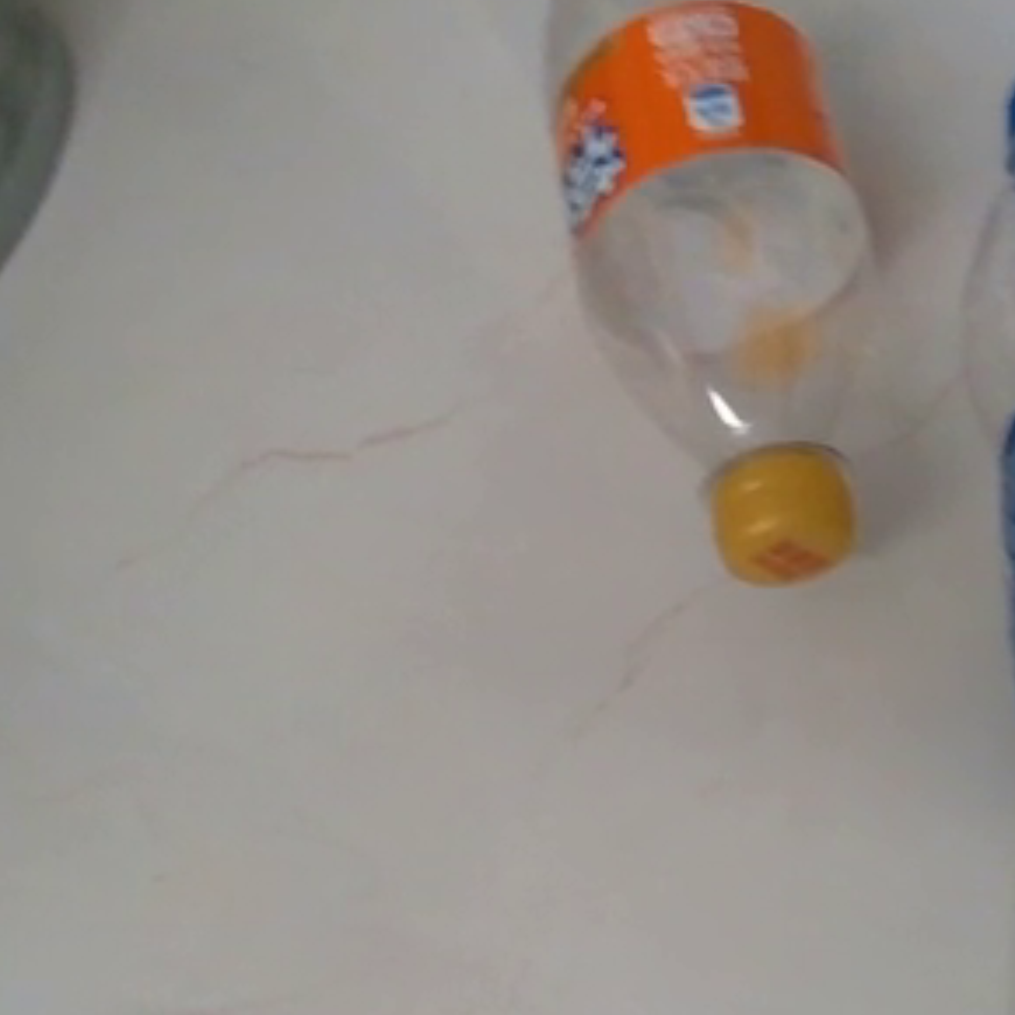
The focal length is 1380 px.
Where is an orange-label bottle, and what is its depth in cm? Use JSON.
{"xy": [691, 82], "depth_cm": 30.9}
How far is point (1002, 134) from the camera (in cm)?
35.4
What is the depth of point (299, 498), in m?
0.406
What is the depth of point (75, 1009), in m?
0.367
